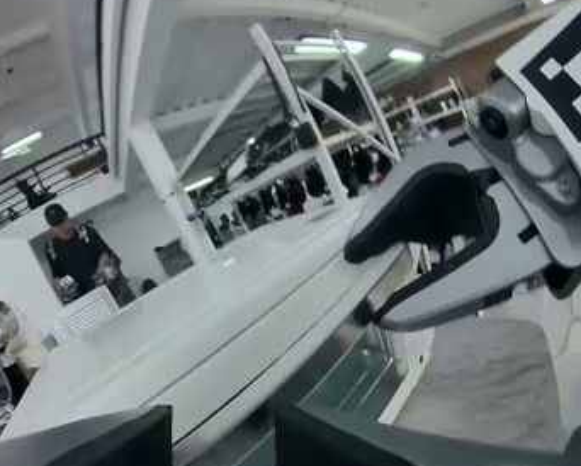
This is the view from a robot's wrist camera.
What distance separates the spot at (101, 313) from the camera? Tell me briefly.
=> The spot at (101, 313) is at a depth of 1.22 meters.
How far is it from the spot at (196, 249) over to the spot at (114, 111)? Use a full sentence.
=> The straight-line distance between the spot at (196, 249) and the spot at (114, 111) is 1.85 meters.
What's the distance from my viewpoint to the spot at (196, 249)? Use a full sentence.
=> By my estimate, the spot at (196, 249) is 2.73 meters from the camera.
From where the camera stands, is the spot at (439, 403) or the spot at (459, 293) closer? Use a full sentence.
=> Out of the spot at (439, 403) and the spot at (459, 293), closest to the camera is the spot at (459, 293).
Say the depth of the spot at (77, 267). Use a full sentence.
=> The camera is separated from the spot at (77, 267) by 1.67 meters.
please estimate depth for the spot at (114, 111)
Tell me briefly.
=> The depth of the spot at (114, 111) is 2.37 meters.
